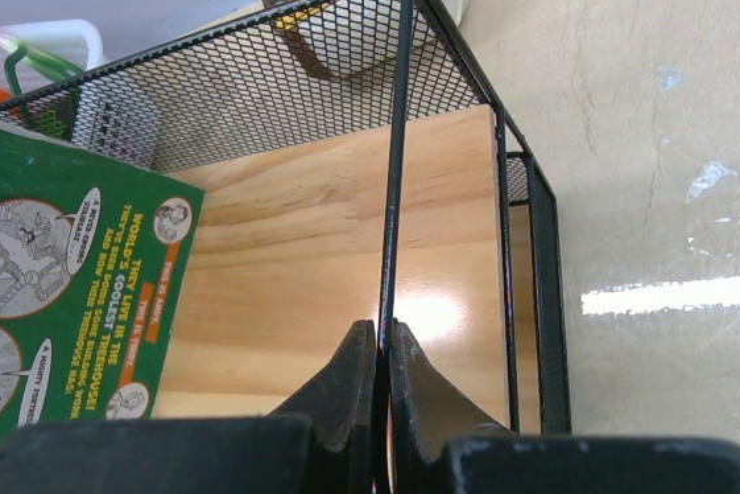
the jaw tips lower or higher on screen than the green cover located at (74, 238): lower
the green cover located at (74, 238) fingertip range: 0.133 m
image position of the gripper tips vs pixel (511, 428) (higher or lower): higher
